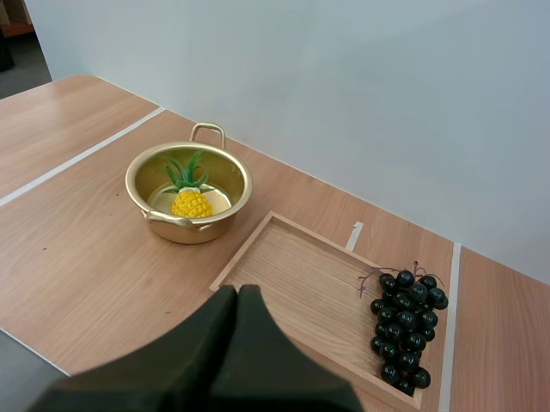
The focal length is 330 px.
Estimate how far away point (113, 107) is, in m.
0.648
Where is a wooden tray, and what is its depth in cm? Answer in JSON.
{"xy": [306, 275], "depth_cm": 45.1}
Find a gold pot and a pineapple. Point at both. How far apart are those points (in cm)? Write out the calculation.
Gold pot: at (229, 178), depth ≈ 51.1 cm
Pineapple: at (190, 203), depth ≈ 43.4 cm
Difference across the image ≈ 5.7 cm
Depth difference = 51.1 - 43.4 = 7.7 cm
Total distance = √(difference across the image² + depth difference²) = √(5.7² + 7.7²) = 9.6 cm
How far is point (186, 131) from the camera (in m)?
0.638
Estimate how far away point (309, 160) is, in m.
0.599
